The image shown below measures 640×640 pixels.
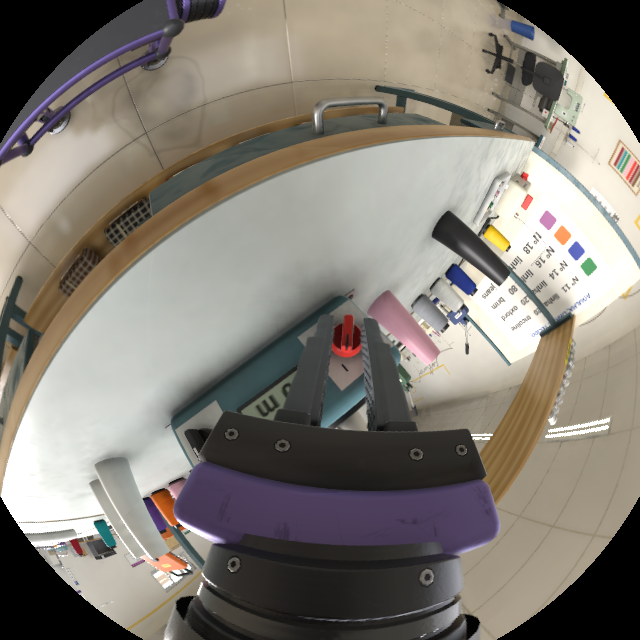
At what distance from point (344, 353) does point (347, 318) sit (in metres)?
0.028

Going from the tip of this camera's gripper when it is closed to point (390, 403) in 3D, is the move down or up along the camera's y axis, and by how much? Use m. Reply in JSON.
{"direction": "down", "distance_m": 0.029}

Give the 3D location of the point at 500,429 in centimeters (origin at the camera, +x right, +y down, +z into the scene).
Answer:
(76.2, 46.2, 62.5)

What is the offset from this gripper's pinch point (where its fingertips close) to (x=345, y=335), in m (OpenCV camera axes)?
(-0.003, 0.006, -0.007)

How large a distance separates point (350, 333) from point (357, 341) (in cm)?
1.5

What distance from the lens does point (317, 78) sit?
1.777 feet

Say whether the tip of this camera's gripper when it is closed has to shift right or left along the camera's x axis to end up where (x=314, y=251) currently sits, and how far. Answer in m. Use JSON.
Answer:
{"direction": "left", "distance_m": 0.025}

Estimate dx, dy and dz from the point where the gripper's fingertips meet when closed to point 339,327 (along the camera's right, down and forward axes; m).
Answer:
(-0.006, 0.001, 0.011)

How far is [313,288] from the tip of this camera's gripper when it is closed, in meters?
0.042

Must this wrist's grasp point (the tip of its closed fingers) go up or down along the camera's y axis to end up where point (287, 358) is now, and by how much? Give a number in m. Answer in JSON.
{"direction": "down", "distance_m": 0.027}

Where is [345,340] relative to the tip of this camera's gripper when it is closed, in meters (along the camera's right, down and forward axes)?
(-0.003, 0.010, -0.009)

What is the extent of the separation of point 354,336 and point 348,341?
0.058ft

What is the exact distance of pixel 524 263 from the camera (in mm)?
794

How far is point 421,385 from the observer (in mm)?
8700

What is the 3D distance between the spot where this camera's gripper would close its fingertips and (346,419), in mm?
111

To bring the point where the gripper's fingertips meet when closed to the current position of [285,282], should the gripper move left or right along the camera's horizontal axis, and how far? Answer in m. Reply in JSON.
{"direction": "left", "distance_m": 0.045}

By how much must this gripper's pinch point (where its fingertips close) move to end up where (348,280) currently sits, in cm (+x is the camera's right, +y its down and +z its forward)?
(0.6, -4.3, 4.3)

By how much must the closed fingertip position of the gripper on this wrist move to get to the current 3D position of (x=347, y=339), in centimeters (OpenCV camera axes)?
(-0.1, 0.9, -0.9)

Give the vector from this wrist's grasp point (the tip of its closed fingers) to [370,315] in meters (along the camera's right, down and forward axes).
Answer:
(0.057, -0.012, 0.169)

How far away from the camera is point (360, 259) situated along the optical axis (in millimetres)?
194
